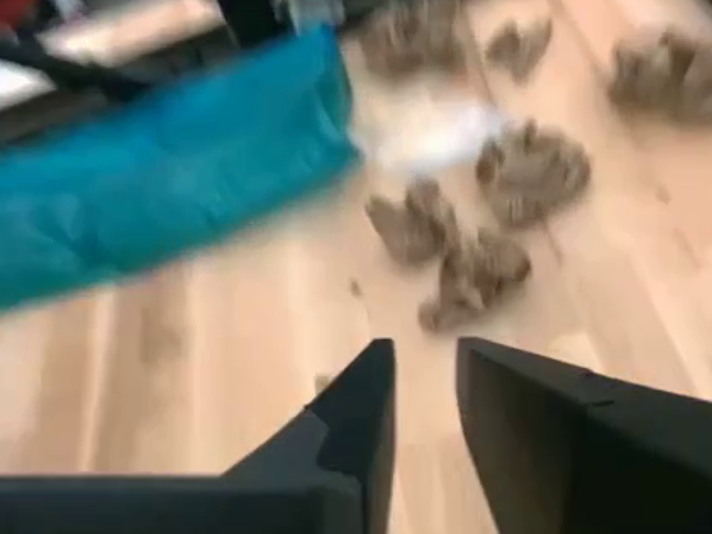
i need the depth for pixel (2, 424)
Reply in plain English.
I'd say 0.423 metres.
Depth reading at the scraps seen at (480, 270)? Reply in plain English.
The depth is 0.340 metres.
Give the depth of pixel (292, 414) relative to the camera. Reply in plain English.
Roughly 0.359 metres.
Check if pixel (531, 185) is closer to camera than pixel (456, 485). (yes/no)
no
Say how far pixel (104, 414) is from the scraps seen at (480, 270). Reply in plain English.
Close to 0.287 metres.
